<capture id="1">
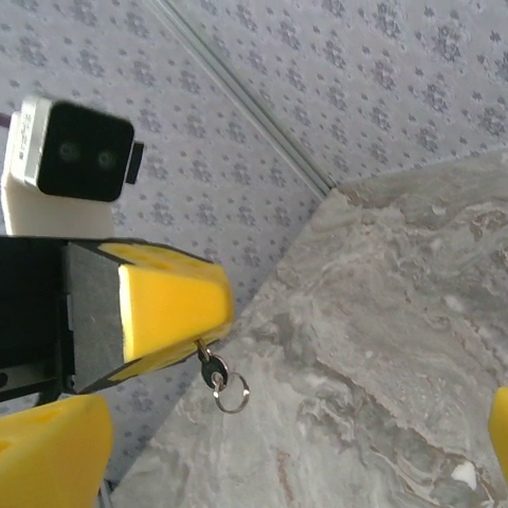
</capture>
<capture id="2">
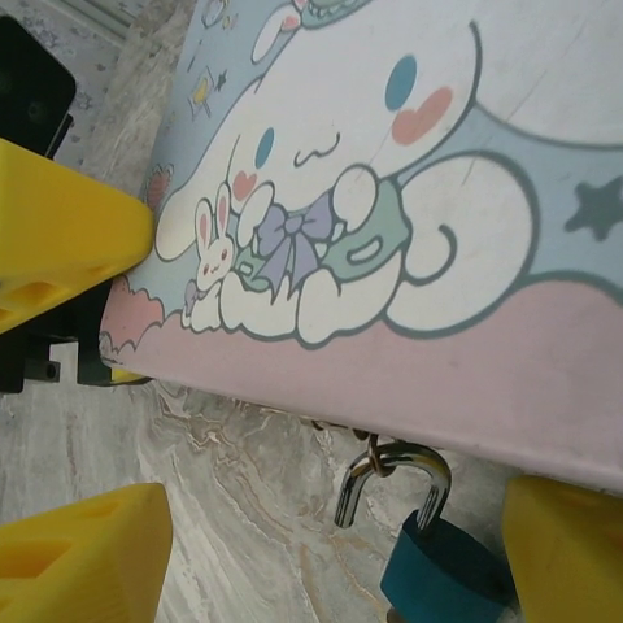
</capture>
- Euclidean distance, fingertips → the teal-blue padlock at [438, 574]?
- Around 2.7 centimeters, I'd say.
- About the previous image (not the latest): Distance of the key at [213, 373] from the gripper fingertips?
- Estimated at 7.2 centimeters.
